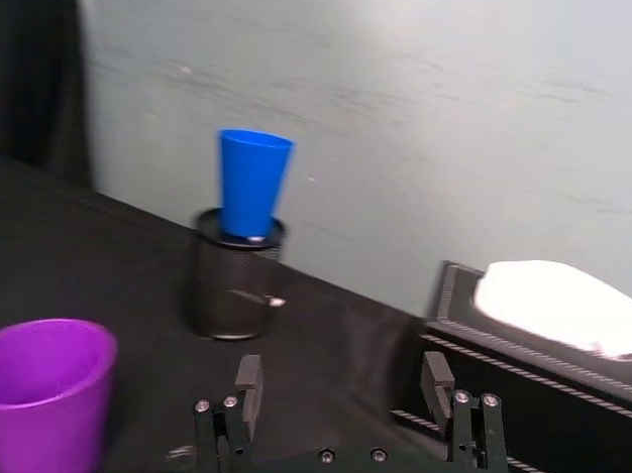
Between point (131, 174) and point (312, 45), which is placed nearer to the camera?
point (312, 45)

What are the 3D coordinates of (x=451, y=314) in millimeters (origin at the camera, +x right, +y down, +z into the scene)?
(99, 57, 291)

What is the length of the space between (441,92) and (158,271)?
0.487 meters

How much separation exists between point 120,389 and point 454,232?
0.551 metres

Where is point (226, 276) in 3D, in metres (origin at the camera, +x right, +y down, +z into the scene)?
(-0.074, 0.034, 0.331)

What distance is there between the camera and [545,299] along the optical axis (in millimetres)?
295

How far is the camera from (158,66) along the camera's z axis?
830 millimetres

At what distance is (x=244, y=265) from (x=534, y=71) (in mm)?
503

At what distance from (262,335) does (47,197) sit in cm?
40.8

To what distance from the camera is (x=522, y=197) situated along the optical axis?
2.004 feet

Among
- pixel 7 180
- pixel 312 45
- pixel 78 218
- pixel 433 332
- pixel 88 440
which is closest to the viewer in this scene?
pixel 88 440

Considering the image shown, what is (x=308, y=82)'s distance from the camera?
0.702m

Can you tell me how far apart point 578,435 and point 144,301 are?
14.47 inches

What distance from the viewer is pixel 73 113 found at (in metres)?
0.877

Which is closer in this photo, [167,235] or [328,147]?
[167,235]

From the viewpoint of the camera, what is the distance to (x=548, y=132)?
1.874 feet

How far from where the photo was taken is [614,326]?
0.285 metres

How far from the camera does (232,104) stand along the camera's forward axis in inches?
30.68

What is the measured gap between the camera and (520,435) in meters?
0.272

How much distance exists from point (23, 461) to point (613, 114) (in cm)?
69.7

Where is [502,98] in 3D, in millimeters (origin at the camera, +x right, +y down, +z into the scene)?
(274, -204, 583)

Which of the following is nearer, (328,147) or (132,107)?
(328,147)

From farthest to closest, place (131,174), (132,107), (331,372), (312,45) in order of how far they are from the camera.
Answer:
(131,174)
(132,107)
(312,45)
(331,372)
